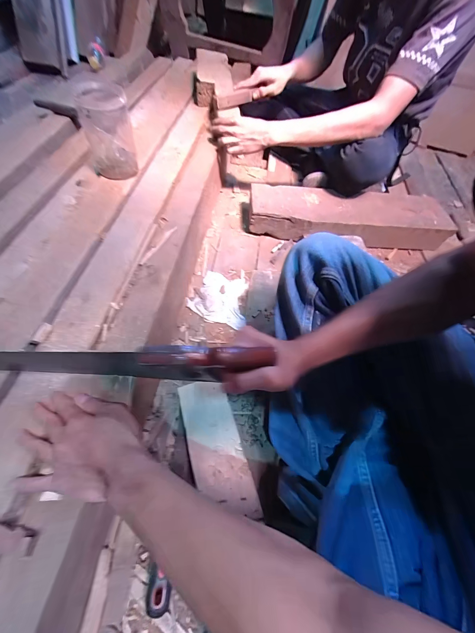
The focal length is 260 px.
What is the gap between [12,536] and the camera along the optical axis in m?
0.26

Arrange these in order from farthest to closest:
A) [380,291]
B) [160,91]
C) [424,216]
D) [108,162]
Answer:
[160,91] → [424,216] → [108,162] → [380,291]

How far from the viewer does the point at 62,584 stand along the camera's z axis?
0.27m

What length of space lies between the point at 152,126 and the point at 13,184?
441 millimetres

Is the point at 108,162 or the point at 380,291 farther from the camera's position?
the point at 108,162

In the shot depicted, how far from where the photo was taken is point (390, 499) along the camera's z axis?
0.936 feet

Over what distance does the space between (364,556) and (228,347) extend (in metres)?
0.23

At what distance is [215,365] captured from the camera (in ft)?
0.91

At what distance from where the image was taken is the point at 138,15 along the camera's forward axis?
115.1 centimetres

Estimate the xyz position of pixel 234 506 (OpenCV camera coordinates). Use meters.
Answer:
(-0.005, 0.280, 0.378)

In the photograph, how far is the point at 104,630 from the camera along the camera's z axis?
0.32 m

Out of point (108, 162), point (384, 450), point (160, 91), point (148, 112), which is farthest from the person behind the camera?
point (160, 91)

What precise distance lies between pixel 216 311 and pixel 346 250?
31.2 cm

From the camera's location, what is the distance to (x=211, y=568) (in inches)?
6.86

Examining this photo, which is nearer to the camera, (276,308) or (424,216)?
(276,308)

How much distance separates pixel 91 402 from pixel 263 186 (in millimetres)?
674

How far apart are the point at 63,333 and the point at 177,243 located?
260 millimetres

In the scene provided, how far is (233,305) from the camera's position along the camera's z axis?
59.0cm

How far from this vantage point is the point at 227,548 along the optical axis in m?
0.18

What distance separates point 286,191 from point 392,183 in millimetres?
543

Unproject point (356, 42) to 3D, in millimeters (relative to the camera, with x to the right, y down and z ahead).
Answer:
(351, -808, 759)

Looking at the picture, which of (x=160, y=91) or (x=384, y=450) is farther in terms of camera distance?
(x=160, y=91)

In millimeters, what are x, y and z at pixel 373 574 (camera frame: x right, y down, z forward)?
(118, 224, 223)
